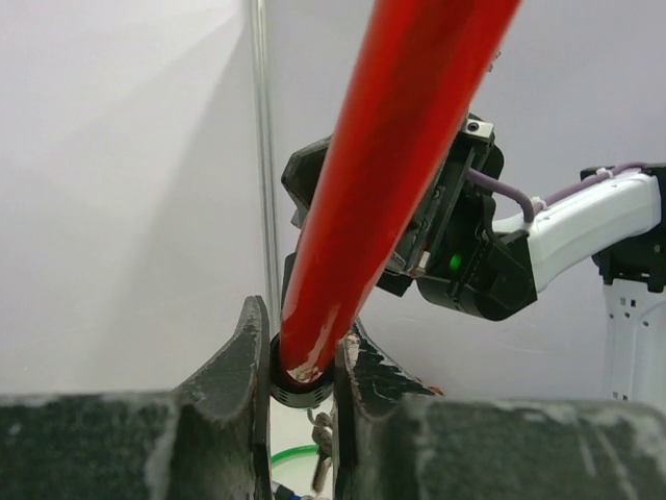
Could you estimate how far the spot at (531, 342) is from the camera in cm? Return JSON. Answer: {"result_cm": 85.8}
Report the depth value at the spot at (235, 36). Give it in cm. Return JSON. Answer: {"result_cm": 103.4}
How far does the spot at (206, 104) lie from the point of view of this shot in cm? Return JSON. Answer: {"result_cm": 96.8}
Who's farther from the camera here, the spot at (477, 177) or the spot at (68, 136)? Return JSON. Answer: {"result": "spot at (68, 136)"}
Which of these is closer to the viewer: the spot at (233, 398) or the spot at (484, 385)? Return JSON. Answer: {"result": "spot at (233, 398)"}
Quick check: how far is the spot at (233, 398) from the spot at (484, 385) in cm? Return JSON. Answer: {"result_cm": 93.8}
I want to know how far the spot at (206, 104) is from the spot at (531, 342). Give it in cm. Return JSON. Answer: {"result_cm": 81.9}
